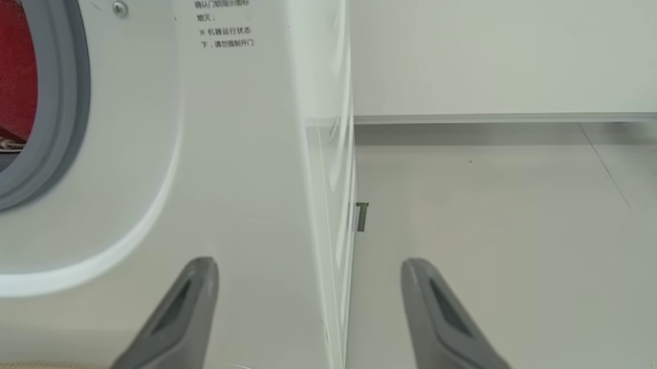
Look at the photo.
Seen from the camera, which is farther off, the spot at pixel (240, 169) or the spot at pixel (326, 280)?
The spot at pixel (326, 280).
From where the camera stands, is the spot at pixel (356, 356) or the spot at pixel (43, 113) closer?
The spot at pixel (43, 113).
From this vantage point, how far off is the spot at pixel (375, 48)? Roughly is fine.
Approximately 0.82 meters.
